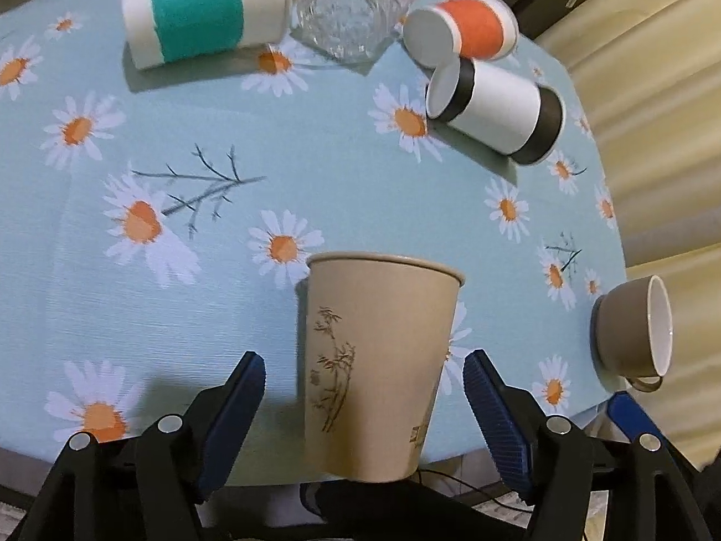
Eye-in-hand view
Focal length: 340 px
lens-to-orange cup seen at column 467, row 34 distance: 21.6 centimetres
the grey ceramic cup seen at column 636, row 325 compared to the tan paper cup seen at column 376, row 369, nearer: The tan paper cup
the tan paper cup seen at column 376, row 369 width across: 5.4 centimetres
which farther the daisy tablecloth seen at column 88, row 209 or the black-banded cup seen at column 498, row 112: The black-banded cup
